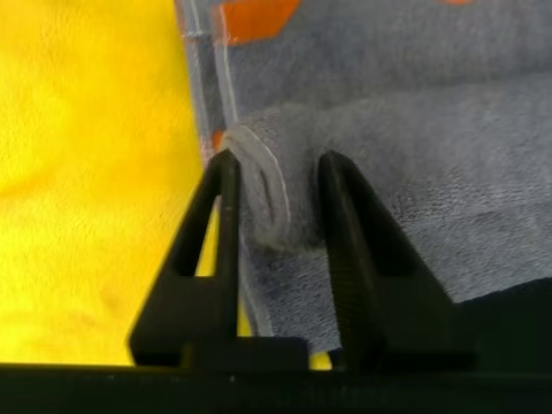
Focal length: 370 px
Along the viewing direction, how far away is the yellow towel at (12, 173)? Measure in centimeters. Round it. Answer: about 16 centimeters
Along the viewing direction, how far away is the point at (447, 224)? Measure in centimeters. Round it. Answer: about 18 centimeters
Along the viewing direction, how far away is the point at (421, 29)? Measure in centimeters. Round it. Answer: about 19 centimeters
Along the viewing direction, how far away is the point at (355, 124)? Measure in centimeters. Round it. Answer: about 17 centimeters
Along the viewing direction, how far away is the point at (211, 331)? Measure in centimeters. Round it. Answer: about 7 centimeters
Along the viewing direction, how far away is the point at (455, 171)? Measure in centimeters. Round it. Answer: about 18 centimeters
